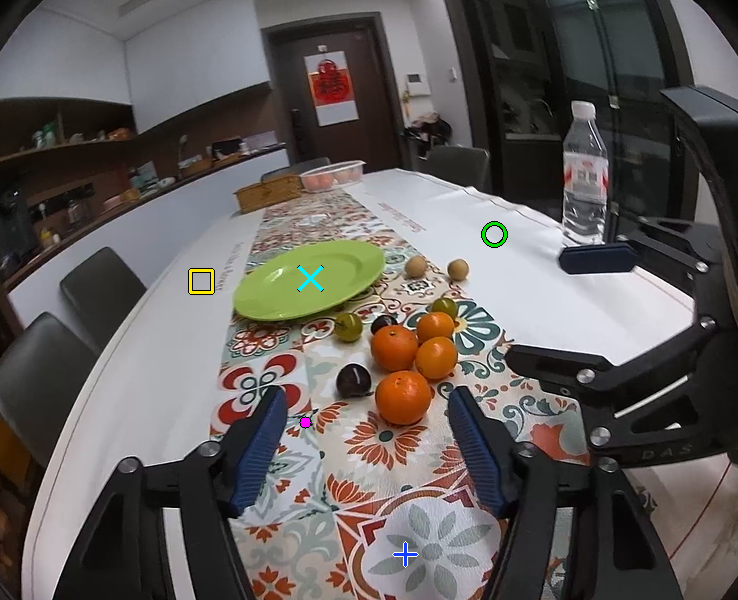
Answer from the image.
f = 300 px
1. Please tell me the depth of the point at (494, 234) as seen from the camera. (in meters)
Maybe 0.470 metres.
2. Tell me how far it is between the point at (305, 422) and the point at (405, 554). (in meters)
0.131 metres or so.
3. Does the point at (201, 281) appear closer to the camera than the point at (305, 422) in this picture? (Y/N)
N
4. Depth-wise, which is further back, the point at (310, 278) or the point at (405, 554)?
I think the point at (310, 278).
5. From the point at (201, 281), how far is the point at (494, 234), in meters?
Close to 0.563 metres.
